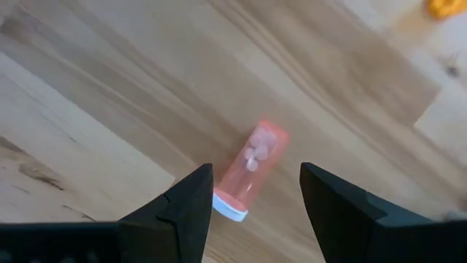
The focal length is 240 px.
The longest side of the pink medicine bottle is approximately 7 cm.
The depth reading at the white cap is 15 cm.
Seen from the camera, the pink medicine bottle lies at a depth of 16 cm.
